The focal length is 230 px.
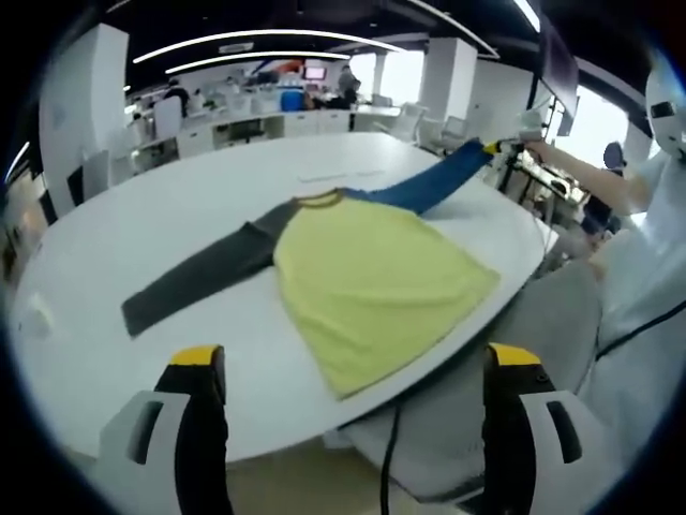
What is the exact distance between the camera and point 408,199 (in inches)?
22.01

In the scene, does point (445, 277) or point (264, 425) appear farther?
point (445, 277)

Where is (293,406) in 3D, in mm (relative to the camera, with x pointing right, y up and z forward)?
(-66, -173, 208)

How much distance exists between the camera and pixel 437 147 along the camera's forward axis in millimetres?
3288

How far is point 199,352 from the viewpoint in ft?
0.264

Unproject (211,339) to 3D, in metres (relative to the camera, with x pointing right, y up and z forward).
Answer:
(-0.192, -0.120, 0.252)

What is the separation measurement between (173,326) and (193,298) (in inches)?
2.36

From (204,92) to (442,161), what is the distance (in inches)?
248.73

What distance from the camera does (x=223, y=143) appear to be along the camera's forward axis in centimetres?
265.1

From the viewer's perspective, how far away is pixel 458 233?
50.4 centimetres

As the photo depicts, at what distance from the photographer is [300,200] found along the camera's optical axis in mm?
542

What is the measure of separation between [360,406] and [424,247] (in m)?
0.328

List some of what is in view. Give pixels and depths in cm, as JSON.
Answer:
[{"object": "blue sleeve", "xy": [424, 184], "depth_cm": 55.9}, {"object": "dark grey sleeve", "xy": [197, 274], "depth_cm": 33.2}, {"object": "garment", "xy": [376, 274], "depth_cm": 37.9}]

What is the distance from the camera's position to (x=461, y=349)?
0.280 metres

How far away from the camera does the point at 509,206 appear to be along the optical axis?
0.696 metres

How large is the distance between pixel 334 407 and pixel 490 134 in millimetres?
5394

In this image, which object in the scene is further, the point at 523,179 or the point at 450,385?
the point at 523,179

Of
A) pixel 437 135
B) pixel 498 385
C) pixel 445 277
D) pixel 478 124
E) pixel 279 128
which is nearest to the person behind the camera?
pixel 498 385
